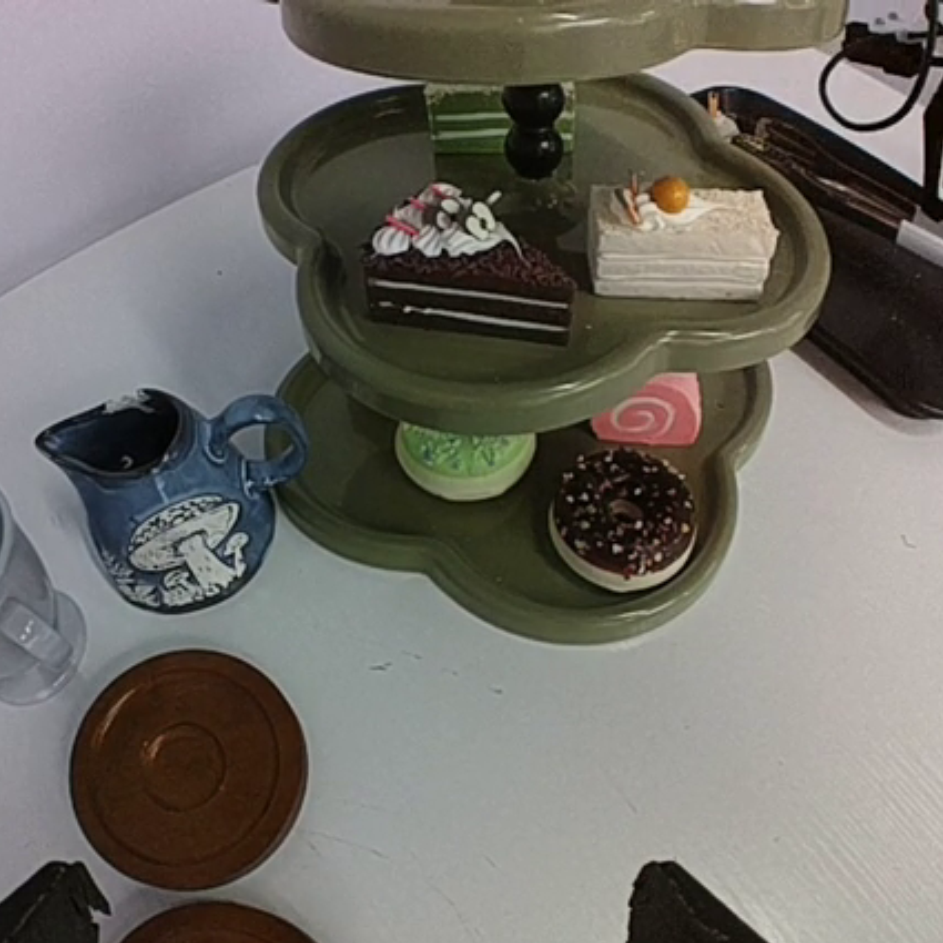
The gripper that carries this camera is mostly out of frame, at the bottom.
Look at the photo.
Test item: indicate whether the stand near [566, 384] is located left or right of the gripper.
right
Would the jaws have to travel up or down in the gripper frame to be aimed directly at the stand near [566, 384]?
up
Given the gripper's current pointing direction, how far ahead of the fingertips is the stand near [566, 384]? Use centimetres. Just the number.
16.2
